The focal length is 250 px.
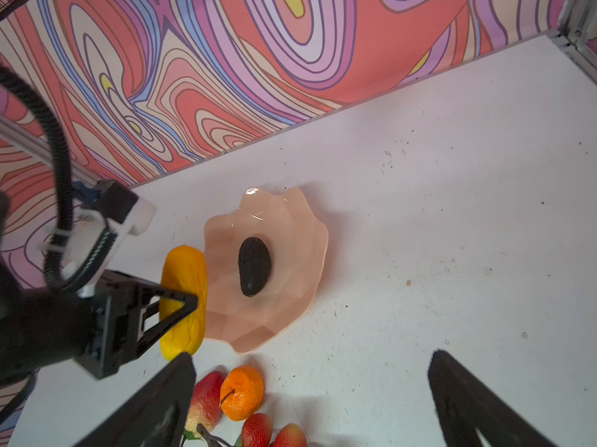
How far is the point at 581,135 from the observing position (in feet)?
1.074

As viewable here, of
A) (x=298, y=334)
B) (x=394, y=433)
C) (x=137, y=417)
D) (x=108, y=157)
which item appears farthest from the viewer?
(x=108, y=157)

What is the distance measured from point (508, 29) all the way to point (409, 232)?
0.431 m

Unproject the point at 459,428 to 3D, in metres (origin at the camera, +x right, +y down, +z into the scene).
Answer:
(0.051, 0.060, 0.077)

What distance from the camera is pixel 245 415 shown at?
32.4 cm

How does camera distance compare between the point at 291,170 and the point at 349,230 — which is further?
the point at 291,170

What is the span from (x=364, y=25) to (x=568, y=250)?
1.507 ft

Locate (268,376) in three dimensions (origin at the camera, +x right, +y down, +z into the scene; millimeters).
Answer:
(-42, 204, 361)

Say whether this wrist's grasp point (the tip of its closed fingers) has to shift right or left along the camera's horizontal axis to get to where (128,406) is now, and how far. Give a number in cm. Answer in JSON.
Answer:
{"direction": "left", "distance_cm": 4.9}

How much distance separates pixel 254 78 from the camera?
1.802ft

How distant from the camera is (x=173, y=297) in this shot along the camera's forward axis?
273 millimetres

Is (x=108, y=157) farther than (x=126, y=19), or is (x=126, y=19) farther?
(x=108, y=157)

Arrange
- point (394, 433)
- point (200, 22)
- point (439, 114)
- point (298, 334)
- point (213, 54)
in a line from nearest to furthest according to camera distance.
point (394, 433) → point (298, 334) → point (439, 114) → point (200, 22) → point (213, 54)

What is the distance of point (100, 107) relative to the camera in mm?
620

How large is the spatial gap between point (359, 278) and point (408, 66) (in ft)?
1.418

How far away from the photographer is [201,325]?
299 millimetres

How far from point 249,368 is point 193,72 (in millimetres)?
552

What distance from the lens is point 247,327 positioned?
0.374 meters

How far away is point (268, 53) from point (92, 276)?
18.97 inches

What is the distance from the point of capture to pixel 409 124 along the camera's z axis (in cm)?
45.9

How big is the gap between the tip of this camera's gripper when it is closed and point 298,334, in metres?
0.293

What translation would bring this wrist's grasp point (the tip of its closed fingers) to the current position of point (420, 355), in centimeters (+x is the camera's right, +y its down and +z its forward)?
(14.4, 9.9, 20.1)

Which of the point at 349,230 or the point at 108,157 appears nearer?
the point at 349,230

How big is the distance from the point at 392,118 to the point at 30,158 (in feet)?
2.996

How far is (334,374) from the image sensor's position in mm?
327

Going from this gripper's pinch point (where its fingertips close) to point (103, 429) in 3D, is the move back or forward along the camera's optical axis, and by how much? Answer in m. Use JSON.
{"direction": "back", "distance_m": 0.030}

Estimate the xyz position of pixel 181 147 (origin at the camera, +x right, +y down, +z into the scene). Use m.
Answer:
(-0.319, -0.197, 0.703)
